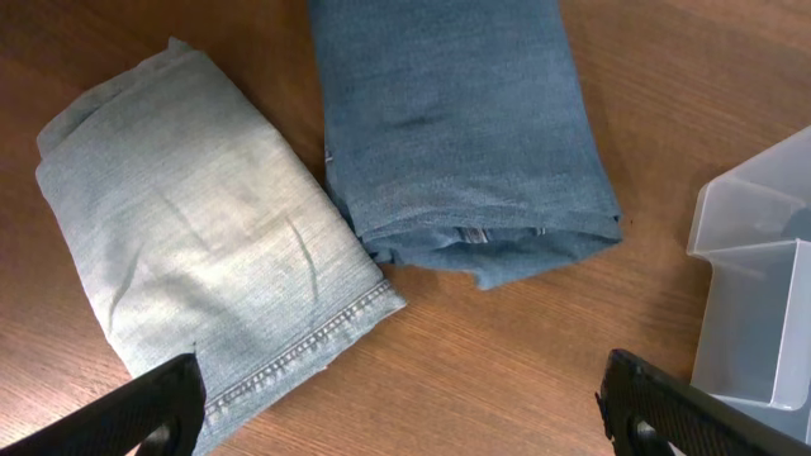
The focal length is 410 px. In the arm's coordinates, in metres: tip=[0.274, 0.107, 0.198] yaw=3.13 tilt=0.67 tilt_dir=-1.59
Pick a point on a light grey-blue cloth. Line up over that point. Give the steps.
Light grey-blue cloth: at (229, 272)
Going straight down, the gripper lands at: (401, 335)
Gap right in the picture ≈ -0.112 m
Gap up in the picture ≈ 0.040 m
Picture right, in the arm's axes = (cos(yaw), sin(yaw)) = (cos(3.13), sin(3.13)) = (-1.000, 0.012)
Picture up, in the arm's axes = (-sin(yaw), cos(yaw)) = (-0.012, -1.000)
Move = gap right × picture right + gap up × picture up = -0.112 × (-1.000, 0.012) + 0.040 × (-0.012, -1.000) = (0.112, -0.041) m
New position = tip + move = (0.274, 0.107) + (0.112, -0.041) = (0.386, 0.066) m
Distance to move = √(0.112² + (-0.041)²) = 0.119 m
Lined up to begin with (within 0.02 m)? 0.119 ≥ 0.02, so no
